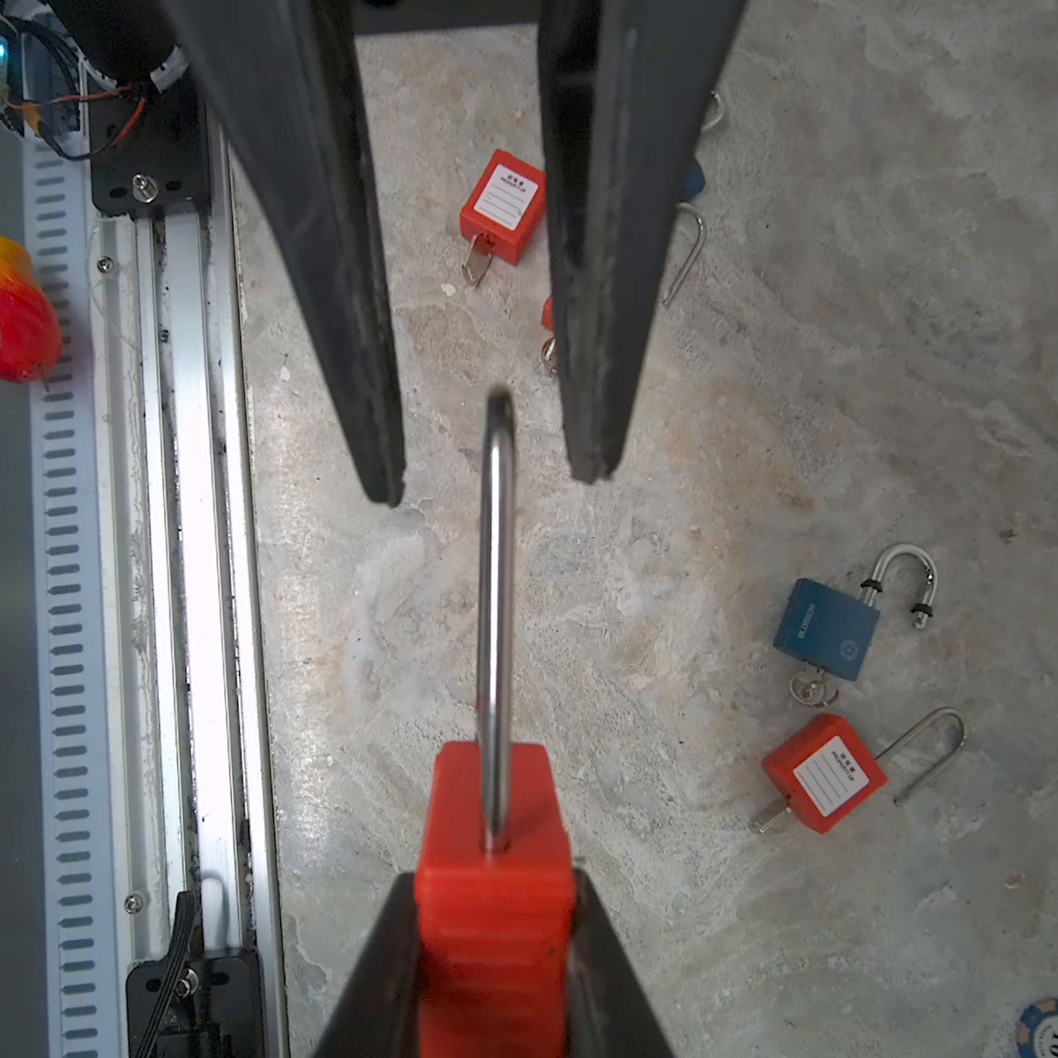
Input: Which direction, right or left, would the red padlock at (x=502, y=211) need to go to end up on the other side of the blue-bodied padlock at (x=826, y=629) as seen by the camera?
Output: Right.
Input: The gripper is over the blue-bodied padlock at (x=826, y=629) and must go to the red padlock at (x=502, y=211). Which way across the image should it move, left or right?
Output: Left.
